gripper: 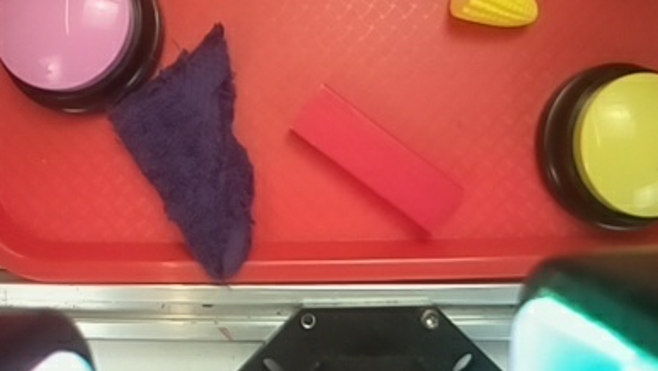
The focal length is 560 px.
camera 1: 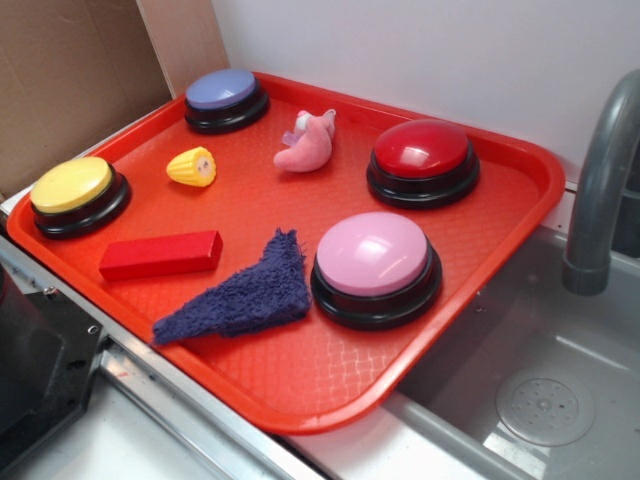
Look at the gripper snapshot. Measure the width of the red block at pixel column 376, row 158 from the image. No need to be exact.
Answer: 1 in
